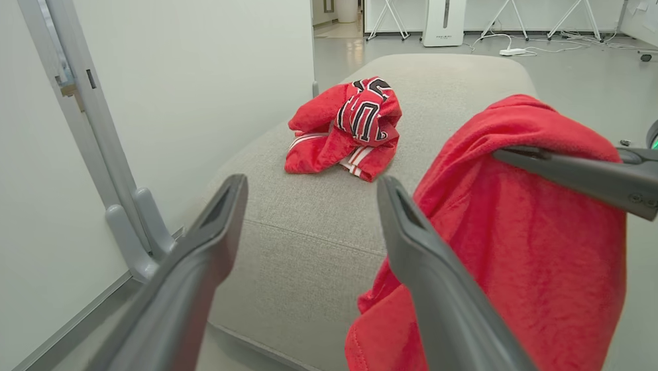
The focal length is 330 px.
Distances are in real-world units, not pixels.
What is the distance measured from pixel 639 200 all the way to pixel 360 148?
0.989 ft

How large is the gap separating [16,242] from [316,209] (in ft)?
1.545

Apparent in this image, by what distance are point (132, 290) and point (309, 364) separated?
47.9cm

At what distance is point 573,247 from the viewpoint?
0.185 meters

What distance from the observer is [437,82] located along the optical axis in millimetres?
748

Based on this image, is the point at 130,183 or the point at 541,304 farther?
the point at 130,183

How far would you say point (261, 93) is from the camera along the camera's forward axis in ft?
3.261

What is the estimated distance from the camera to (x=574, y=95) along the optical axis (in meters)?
1.569

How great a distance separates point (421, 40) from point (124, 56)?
3.232 meters

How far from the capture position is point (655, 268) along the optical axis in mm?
712

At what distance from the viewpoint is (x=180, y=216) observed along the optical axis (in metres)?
0.766

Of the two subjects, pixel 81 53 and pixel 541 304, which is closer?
pixel 541 304

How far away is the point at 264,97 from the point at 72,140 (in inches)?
23.27

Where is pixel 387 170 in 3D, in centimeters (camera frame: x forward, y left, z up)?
(44.1, -7.8, 2.0)

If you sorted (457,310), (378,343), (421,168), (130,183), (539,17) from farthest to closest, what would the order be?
(539,17), (130,183), (421,168), (378,343), (457,310)

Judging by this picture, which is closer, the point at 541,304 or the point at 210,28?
the point at 541,304

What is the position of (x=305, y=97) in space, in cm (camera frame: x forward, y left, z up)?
(126.8, 9.4, 34.5)

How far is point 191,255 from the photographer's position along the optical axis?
0.078 m

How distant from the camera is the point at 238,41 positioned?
0.847m

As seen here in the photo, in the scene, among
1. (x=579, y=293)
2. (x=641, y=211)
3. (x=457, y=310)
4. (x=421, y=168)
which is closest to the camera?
(x=457, y=310)

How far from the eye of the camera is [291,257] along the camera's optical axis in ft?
1.273

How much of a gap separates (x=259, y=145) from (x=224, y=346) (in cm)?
37.8

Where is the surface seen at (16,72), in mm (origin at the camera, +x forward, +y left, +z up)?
(411, 450, 163)
